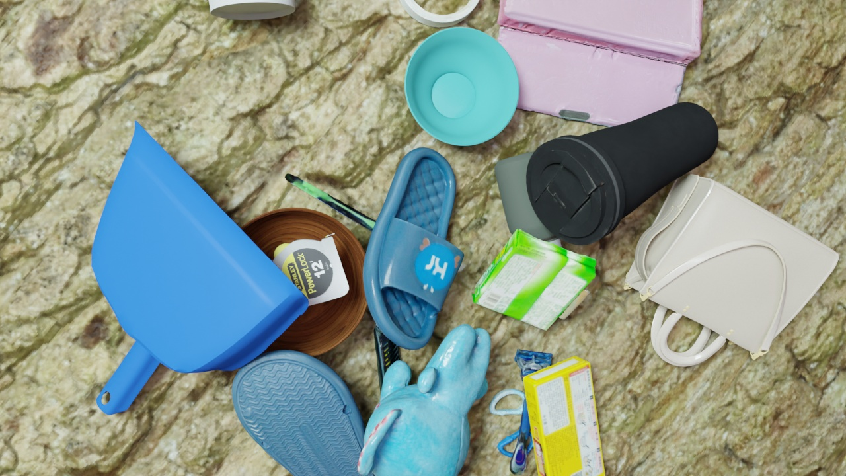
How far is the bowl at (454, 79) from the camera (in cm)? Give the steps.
Edge pixels: (461, 26), (461, 146)
Real size ≈ 12.8 cm
Size in pixels = 146 - 26 = 120 px
Focal length ≈ 610 px
Depth = focal length × real size / size in pixels = 610 × 12.8 / 120 = 65.1 cm
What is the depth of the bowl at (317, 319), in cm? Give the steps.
Edge pixels: (303, 208), (303, 353)
Real size ≈ 14.7 cm
Size in pixels = 353 - 208 = 145 px
Depth = focal length × real size / size in pixels = 610 × 14.7 / 145 = 61.8 cm
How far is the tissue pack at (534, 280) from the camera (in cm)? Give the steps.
Edge pixels: (491, 263), (578, 297)
Real size ≈ 9.9 cm
Size in pixels = √((578 - 491)² + (297 - 263)²) = 93 px
Depth = focal length × real size / size in pixels = 610 × 9.9 / 93 = 64.9 cm
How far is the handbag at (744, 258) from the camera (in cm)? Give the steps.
Edge pixels: (764, 209), (669, 364)
Real size ≈ 20.6 cm
Size in pixels = √((764 - 669)² + (364 - 209)²) = 182 px
Depth = focal length × real size / size in pixels = 610 × 20.6 / 182 = 69.0 cm
